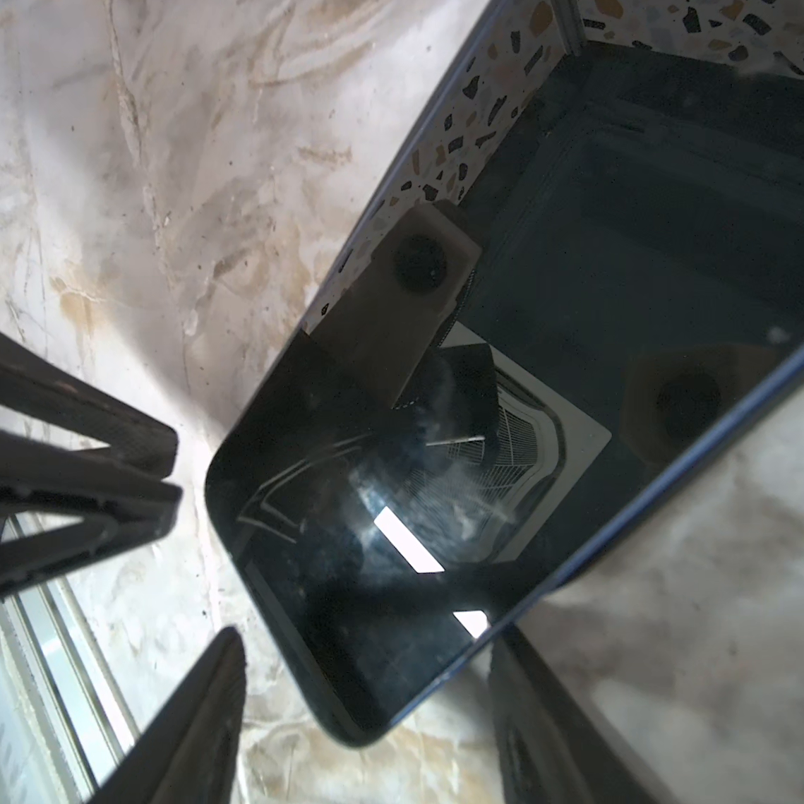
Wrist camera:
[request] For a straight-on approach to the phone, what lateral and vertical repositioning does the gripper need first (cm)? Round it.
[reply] right by 5, then up by 8
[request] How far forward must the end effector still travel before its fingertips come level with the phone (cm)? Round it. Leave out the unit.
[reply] 2
